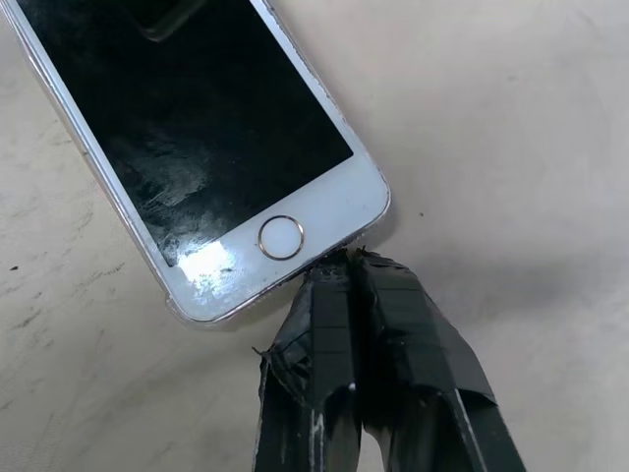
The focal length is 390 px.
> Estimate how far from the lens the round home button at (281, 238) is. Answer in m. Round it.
0.09 m
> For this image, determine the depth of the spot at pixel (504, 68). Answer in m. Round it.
0.11 m
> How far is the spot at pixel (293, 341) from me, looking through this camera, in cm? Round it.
6 cm
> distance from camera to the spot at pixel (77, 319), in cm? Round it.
10 cm
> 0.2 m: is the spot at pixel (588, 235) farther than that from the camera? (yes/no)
no
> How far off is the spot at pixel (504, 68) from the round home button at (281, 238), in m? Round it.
0.08 m
